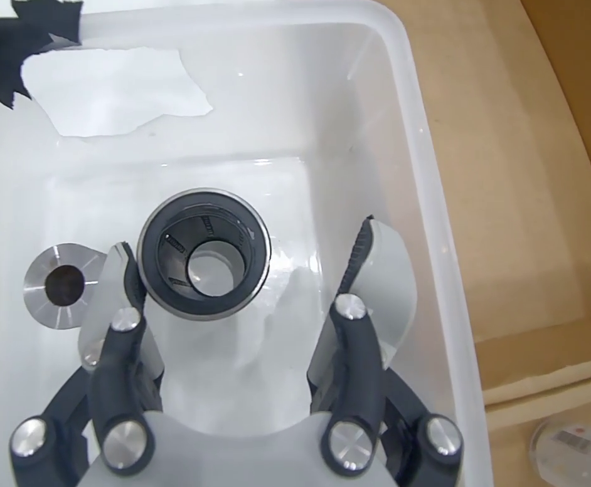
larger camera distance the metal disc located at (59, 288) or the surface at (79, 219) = the surface at (79, 219)
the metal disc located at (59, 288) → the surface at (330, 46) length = 0.156 meters
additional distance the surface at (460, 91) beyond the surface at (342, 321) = 0.142 meters
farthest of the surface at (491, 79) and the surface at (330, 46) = the surface at (491, 79)
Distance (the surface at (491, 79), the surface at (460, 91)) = 0.031 meters
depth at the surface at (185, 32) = 0.100 meters
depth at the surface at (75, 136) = 0.142 meters
